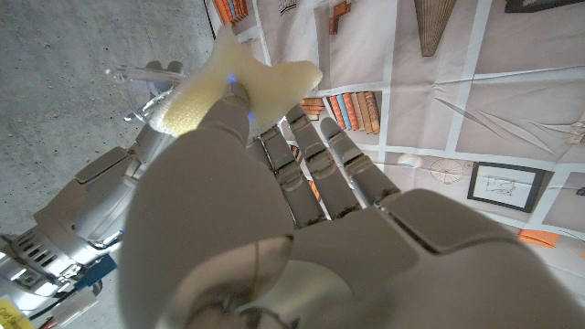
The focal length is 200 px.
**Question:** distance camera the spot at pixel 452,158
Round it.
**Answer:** approx. 48 cm

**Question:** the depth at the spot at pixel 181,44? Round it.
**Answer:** approx. 70 cm

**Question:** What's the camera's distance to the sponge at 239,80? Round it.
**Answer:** approx. 12 cm

